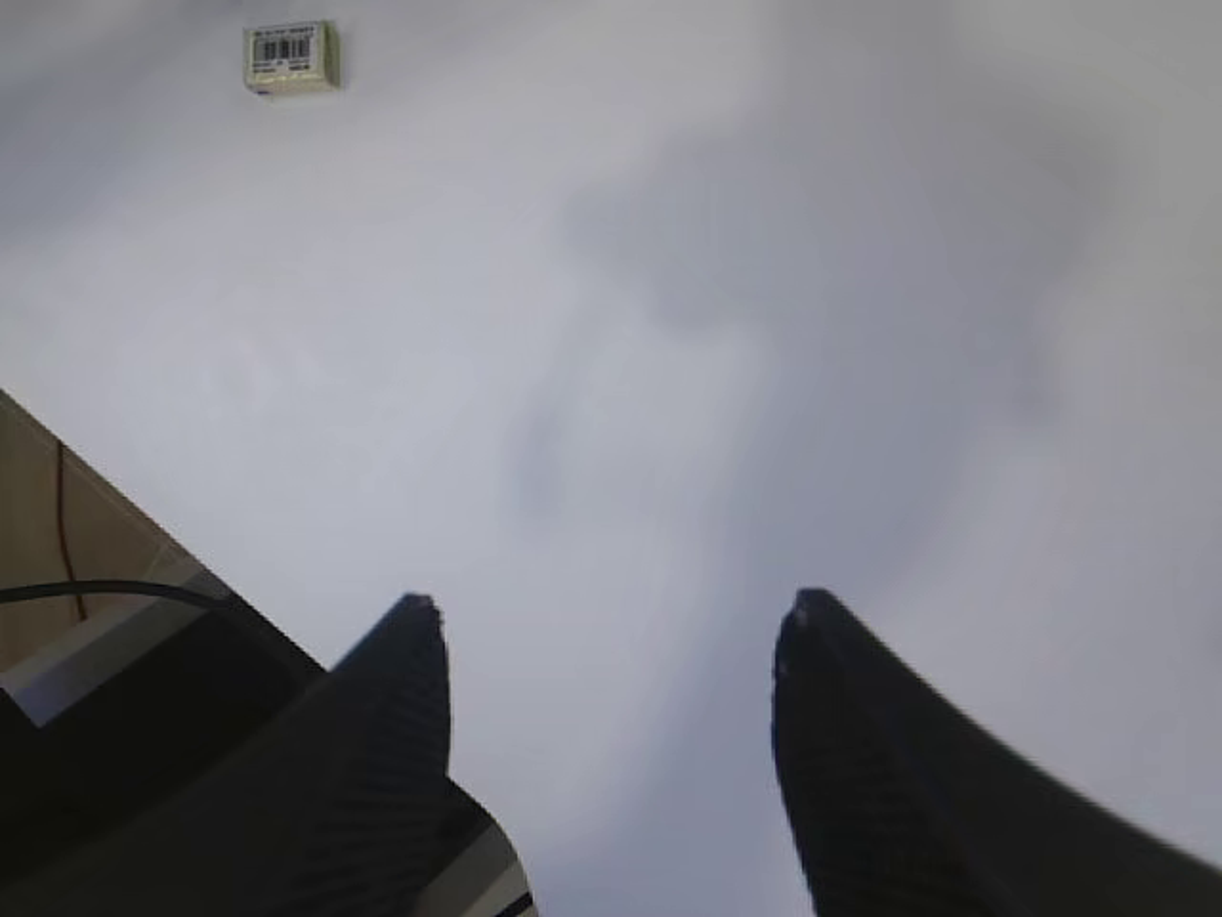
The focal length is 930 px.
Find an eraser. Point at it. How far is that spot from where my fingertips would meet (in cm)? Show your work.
Where the fingertips would meet: pixel (605, 619), depth ~ 12.1 cm
Eraser: pixel (291, 54), depth ~ 34.9 cm
Ahead = object depth - fingertip depth = 34.9 - 12.1 = 22.8 cm
Right of the fingertips ~ -11.9 cm
Down from the fingertips ~ -16.2 cm
Distance = sqrt(ahead**2 + right**2 + down**2) = sqrt(22.8**2 + (-11.9)**2 + (-16.2)**2) = 30.4 cm
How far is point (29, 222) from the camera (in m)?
0.381
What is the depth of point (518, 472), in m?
0.339
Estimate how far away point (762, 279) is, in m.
0.325
